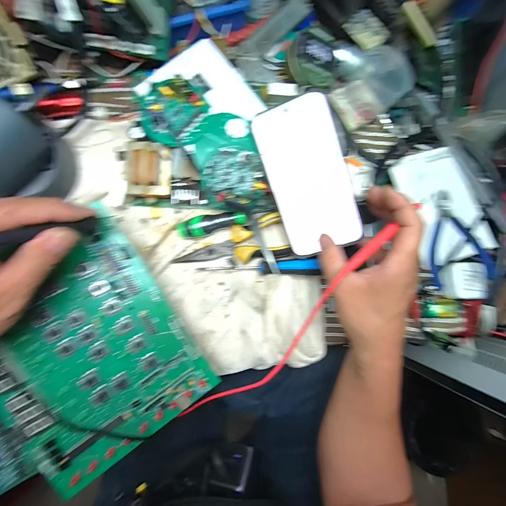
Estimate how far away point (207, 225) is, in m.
0.298
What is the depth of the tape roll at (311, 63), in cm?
32.4
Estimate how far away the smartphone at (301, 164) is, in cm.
27.8
